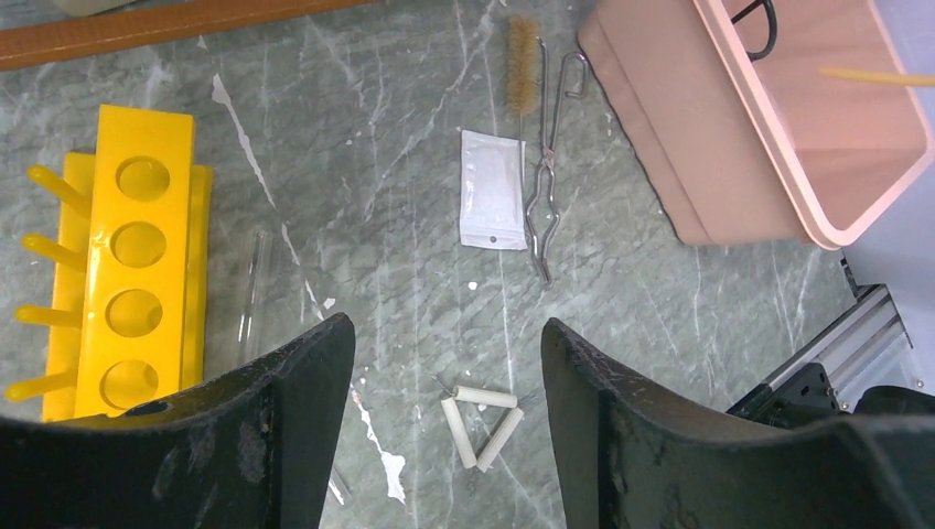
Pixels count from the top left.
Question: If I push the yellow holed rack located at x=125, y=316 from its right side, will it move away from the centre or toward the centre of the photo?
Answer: away from the centre

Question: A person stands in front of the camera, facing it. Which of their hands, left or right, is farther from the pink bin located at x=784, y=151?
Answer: right

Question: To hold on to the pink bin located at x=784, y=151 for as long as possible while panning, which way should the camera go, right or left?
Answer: right

